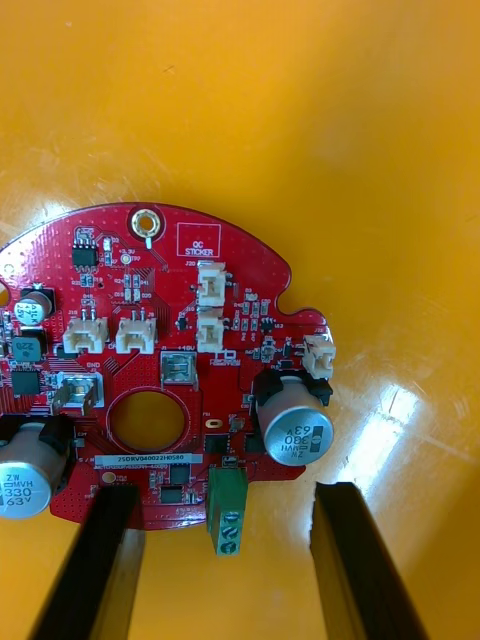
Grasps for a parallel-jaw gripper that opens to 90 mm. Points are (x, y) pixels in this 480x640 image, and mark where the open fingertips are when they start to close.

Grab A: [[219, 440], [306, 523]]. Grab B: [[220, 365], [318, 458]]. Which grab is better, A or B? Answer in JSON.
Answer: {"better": "B", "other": "slips"}

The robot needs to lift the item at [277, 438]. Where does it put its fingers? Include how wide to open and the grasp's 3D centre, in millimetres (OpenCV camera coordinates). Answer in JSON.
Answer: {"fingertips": [[176, 386], [394, 392]], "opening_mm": 56, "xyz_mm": [15, 20, 98]}

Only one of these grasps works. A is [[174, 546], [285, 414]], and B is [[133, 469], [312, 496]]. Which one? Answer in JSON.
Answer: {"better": "B", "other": "blocked"}

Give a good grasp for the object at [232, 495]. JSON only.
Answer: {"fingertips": [[164, 492], [276, 503]]}

